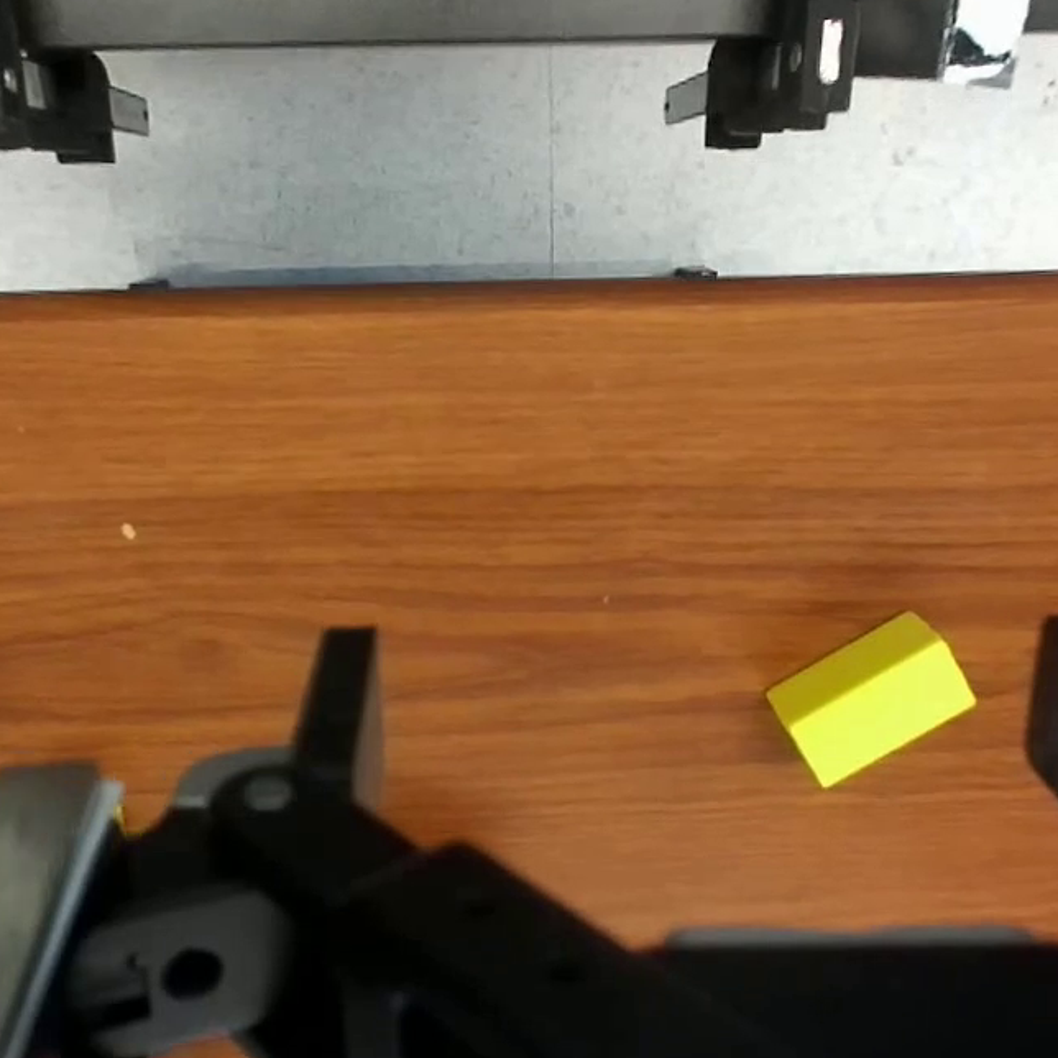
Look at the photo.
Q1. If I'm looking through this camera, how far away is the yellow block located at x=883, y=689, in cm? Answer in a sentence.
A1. Seen from the camera, the yellow block located at x=883, y=689 lies at a depth of 42.1 centimeters.

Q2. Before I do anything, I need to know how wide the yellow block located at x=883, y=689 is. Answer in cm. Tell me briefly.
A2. The yellow block located at x=883, y=689 is roughly 4.0 centimeters across.

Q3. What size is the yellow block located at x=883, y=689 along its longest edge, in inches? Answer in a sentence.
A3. Along its longest axis, the yellow block located at x=883, y=689 measures 2.4 inches.

